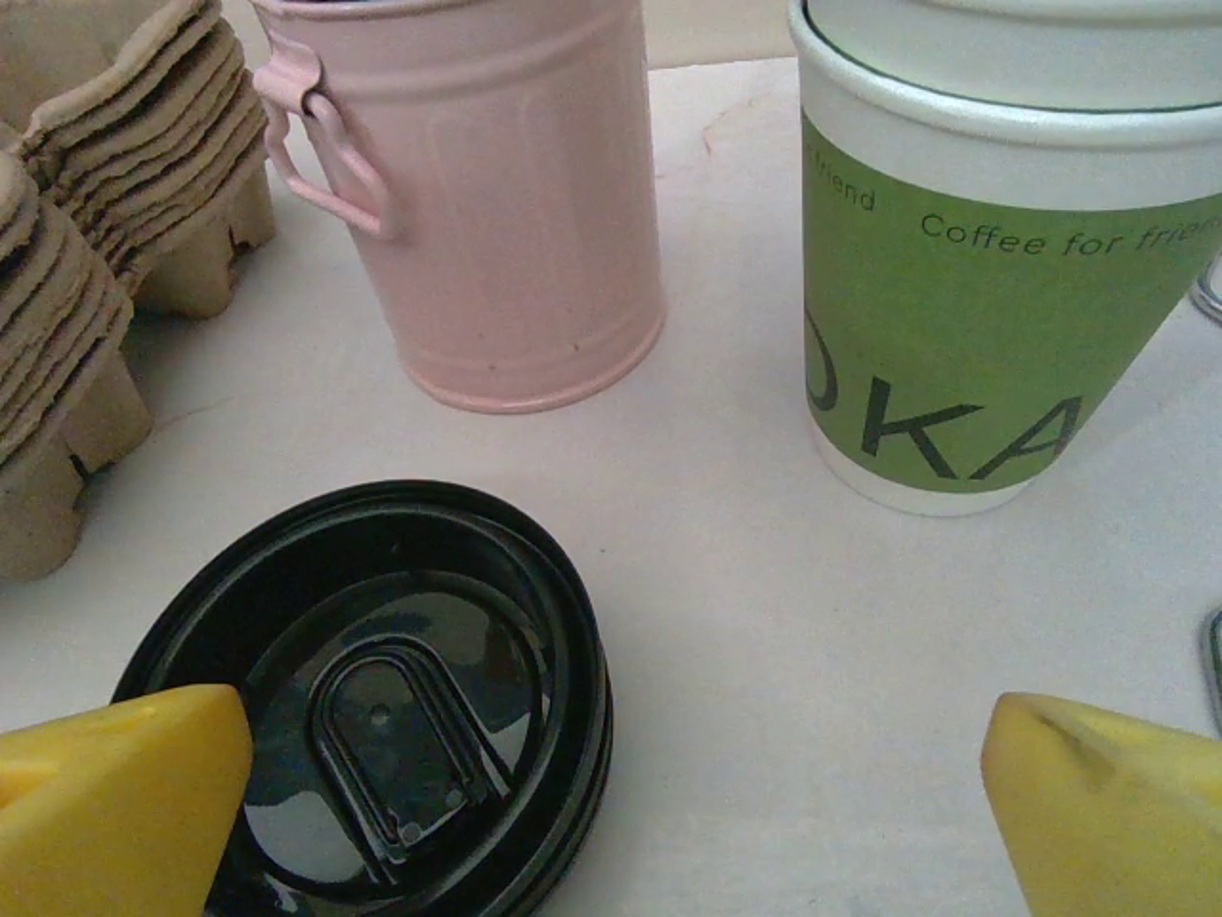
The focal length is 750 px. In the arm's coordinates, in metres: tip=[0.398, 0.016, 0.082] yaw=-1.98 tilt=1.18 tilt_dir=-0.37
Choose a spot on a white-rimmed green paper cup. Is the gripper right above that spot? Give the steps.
White-rimmed green paper cup: pixel (1003, 249)
Where the gripper would land: (653, 860)
Error right in the picture ≈ 0.063 m
Error up in the picture ≈ 0.068 m
Picture right, in the arm's axes = (cos(yaw), sin(yaw)) = (cos(-1.98), sin(-1.98)) = (-0.398, -0.917)
Picture up, in the arm's axes = (-sin(yaw), cos(yaw)) = (0.917, -0.398)
Move = error right × picture right + error up × picture up = 0.063 × (-0.398, -0.917) + 0.068 × (0.917, -0.398) = (0.037, -0.085) m
Target = tip + move = (0.398, 0.016) + (0.037, -0.085) = (0.435, -0.069) m
Length of the move = √(0.037² + (-0.085)²) = 0.093 m
Lined up (within 0.02 m)? 0.093 ≥ 0.02, so no
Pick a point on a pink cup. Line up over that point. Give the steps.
Pink cup: pixel (478, 128)
Where the gripper would land: (653, 860)
Error right in the picture ≈ -0.027 m
Error up in the picture ≈ 0.121 m
Picture right, in the arm's axes = (cos(yaw), sin(yaw)) = (cos(-1.98), sin(-1.98)) = (-0.398, -0.917)
Picture up, in the arm's axes = (-sin(yaw), cos(yaw)) = (0.917, -0.398)
Move = error right × picture right + error up × picture up = -0.027 × (-0.398, -0.917) + 0.121 × (0.917, -0.398) = (0.122, -0.023) m
Target = tip + move = (0.398, 0.016) + (0.122, -0.023) = (0.520, -0.007) m
Length of the move = √(0.122² + (-0.023)²) = 0.124 m
Lined up before moving (within 0.02 m)? 0.124 ≥ 0.02, so no
